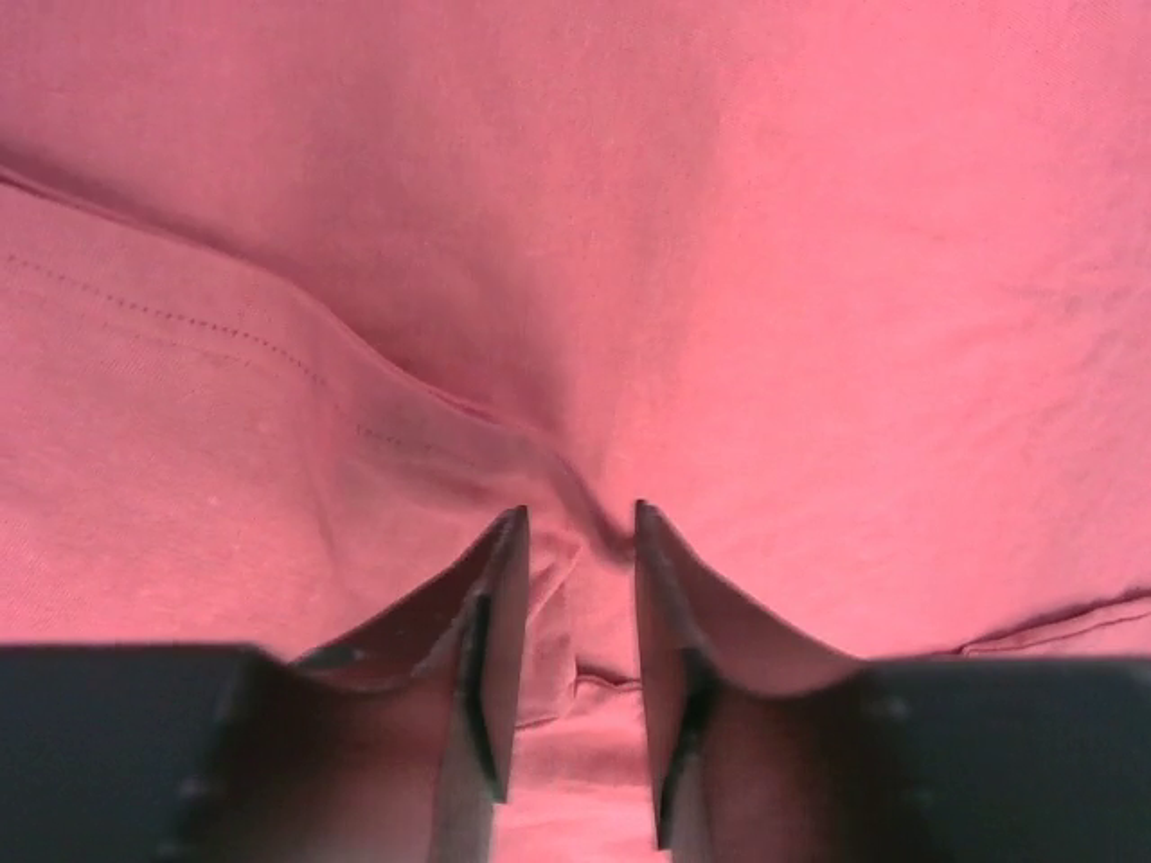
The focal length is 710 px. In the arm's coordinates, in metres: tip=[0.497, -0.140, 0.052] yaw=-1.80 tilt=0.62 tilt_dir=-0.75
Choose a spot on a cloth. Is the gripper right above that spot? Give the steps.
Cloth: at (365, 277)
Where the gripper would land: (537, 469)
Error right in the image: about -0.036 m
Error up in the image: about 0.048 m
Image right, in the arm's axes = (cos(yaw), sin(yaw)) = (cos(-1.80), sin(-1.80)) = (-0.227, -0.974)
Image up, in the arm's axes = (-sin(yaw), cos(yaw)) = (0.974, -0.227)
Move = error right * image right + error up * image up = -0.036 * (-0.227, -0.974) + 0.048 * (0.974, -0.227) = (0.055, 0.024) m
New position = tip + move = (0.497, -0.140) + (0.055, 0.024) = (0.552, -0.116) m
Distance to move = sqrt(0.055^2 + 0.024^2) = 0.060 m
Lined up (within 0.02 m)? 0.060 >= 0.02, so no
